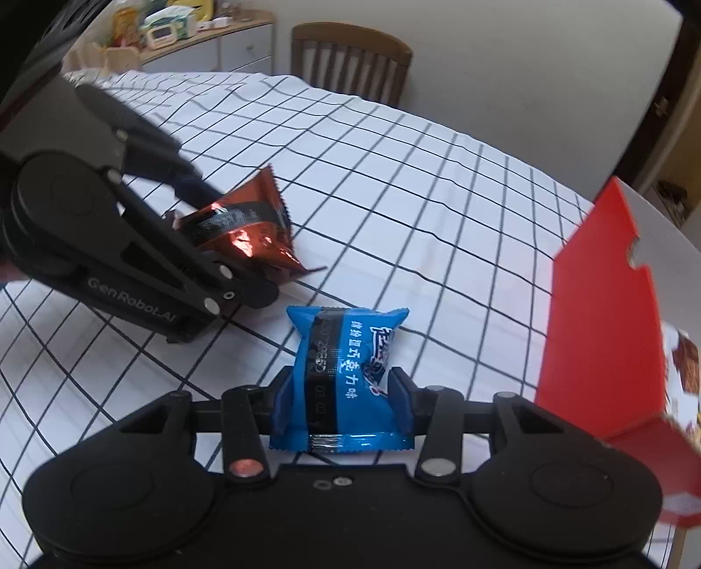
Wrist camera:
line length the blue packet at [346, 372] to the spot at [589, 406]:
118 millimeters.
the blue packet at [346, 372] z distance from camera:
124 millimeters.
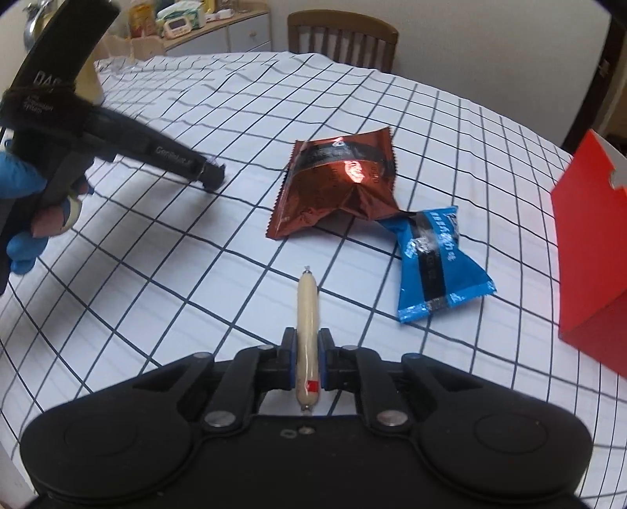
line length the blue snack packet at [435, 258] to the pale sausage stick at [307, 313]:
86 millimeters.
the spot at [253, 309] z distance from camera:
180 millimeters.
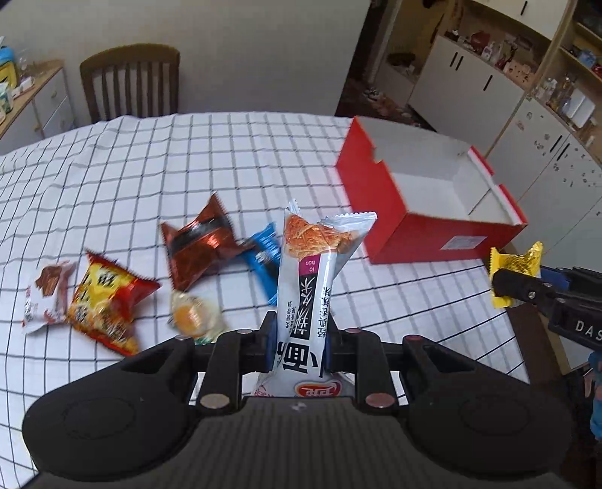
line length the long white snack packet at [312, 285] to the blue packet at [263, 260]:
192 millimeters.
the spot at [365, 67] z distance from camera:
2530 millimeters.
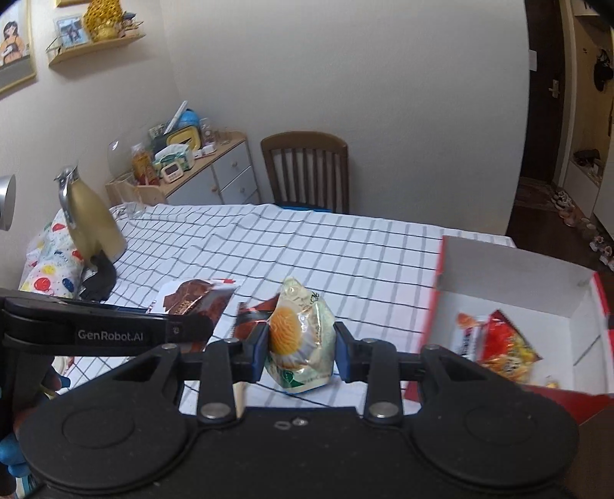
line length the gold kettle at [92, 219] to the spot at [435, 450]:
764 millimeters.
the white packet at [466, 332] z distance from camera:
302 millimeters.
